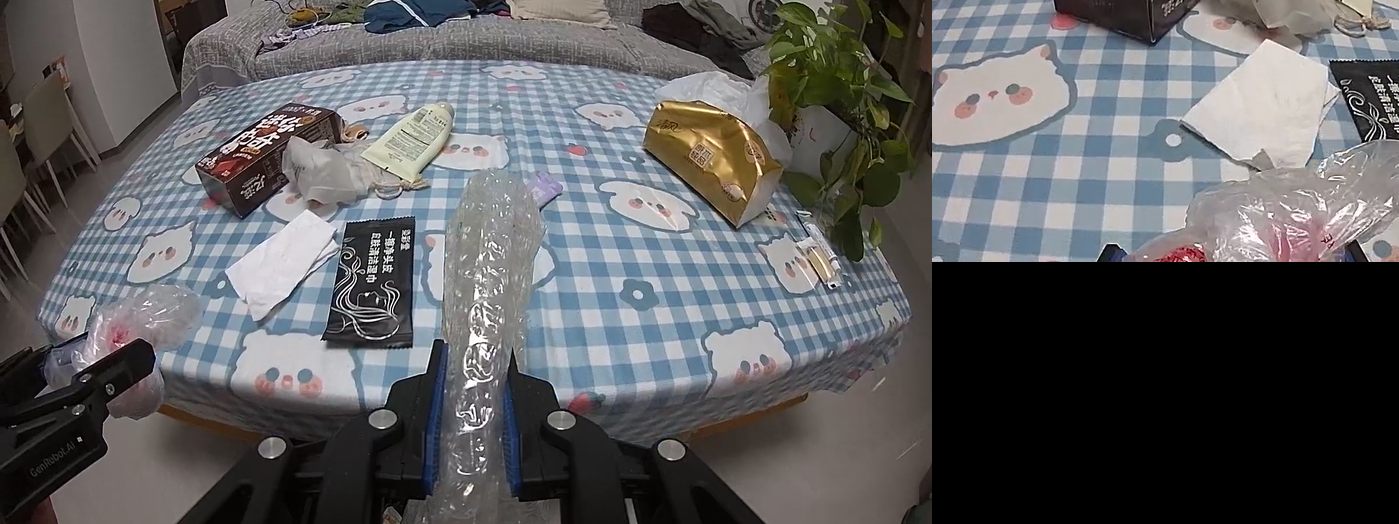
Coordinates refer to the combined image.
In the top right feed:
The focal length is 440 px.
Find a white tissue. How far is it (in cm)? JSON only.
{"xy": [1269, 104], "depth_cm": 25.8}
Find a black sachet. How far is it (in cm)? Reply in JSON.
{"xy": [1396, 123], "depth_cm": 26.8}
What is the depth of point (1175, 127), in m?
0.249
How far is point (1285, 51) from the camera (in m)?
0.290
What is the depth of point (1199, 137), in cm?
24.6
